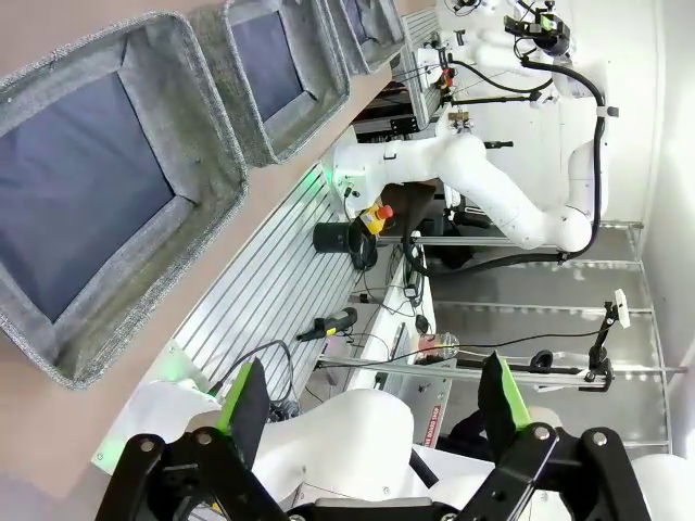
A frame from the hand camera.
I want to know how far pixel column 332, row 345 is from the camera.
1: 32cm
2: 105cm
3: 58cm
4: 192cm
2
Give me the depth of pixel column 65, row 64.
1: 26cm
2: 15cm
1
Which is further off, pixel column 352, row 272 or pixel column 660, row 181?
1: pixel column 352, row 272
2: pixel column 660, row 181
2
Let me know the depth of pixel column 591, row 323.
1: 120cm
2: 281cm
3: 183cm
2
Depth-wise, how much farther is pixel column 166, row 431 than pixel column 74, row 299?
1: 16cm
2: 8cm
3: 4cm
1
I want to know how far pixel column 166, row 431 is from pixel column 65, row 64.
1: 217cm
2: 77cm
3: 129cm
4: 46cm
4
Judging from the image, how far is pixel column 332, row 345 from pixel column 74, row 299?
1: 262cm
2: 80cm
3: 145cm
2
